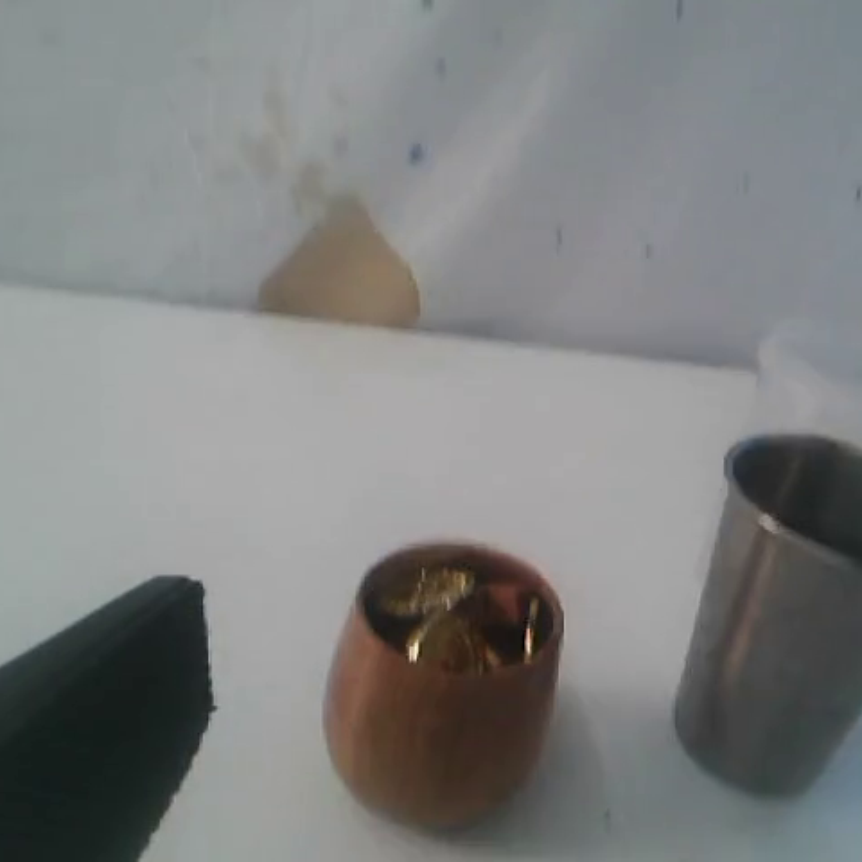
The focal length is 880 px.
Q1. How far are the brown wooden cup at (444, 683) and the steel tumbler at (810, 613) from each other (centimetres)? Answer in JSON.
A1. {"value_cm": 11.7}

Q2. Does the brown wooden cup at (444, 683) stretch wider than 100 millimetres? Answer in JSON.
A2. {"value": false}

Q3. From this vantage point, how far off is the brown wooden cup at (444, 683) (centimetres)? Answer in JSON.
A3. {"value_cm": 25.1}

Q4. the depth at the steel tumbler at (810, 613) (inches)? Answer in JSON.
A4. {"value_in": 11.1}

